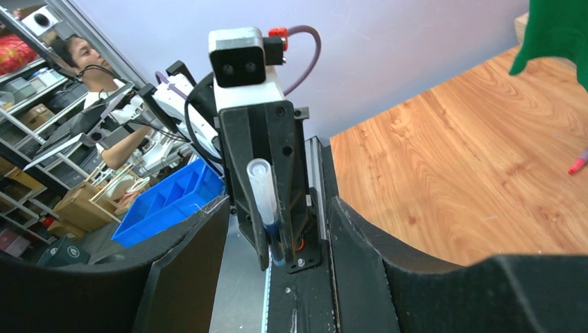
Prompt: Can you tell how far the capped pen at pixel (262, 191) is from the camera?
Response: About 14.9cm from the camera.

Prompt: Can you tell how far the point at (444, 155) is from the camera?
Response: About 53.8cm from the camera.

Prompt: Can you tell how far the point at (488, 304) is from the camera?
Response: About 3.4cm from the camera.

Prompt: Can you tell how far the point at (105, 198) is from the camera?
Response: About 349.9cm from the camera.

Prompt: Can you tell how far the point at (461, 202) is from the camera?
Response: About 45.3cm from the camera.

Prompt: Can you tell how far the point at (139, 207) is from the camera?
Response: About 98.6cm from the camera.

